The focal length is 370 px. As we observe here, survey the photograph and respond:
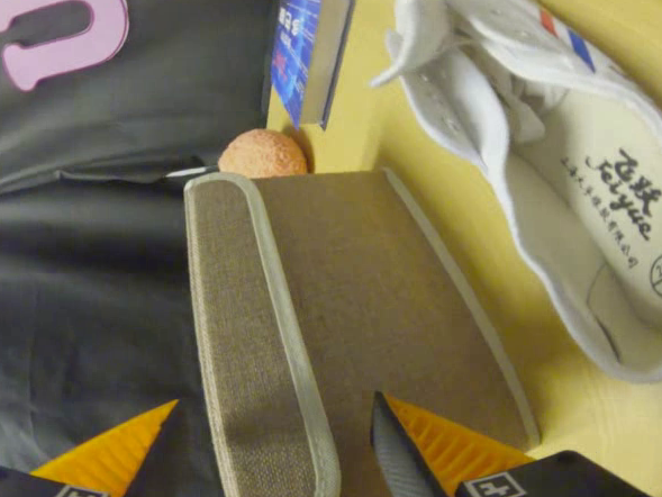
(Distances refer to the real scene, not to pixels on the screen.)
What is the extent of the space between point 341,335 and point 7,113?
3.152ft

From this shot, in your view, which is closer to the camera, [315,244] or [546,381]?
[546,381]

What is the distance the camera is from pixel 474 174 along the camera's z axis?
210 mm

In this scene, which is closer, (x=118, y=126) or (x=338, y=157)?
(x=338, y=157)

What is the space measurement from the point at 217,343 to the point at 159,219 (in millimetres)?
762

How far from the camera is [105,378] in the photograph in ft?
1.92

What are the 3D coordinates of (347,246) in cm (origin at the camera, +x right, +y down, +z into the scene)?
(1.0, -0.1, 21.6)

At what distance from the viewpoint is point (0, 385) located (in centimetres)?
48.8

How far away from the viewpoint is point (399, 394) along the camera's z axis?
0.525 ft

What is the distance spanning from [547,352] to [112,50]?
0.88m

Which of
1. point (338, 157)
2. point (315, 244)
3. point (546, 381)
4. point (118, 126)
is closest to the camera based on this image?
point (546, 381)

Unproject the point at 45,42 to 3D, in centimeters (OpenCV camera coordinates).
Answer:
(-57.1, -51.6, 47.4)

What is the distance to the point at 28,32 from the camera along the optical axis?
42.9 cm

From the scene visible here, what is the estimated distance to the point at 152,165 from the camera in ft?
2.76

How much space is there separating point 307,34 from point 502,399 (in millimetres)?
408

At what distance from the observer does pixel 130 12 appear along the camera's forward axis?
50.9 centimetres

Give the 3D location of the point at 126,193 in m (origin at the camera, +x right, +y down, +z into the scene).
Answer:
(-0.503, -0.161, 0.808)

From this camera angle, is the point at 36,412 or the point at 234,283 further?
the point at 36,412

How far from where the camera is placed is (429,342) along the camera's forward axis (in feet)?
0.60

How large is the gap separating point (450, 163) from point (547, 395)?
0.17 m

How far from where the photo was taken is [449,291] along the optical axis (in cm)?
21.0

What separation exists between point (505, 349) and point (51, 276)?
86.8 centimetres

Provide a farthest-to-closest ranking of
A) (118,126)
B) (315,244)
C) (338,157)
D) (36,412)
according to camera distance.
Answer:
(118,126), (36,412), (338,157), (315,244)
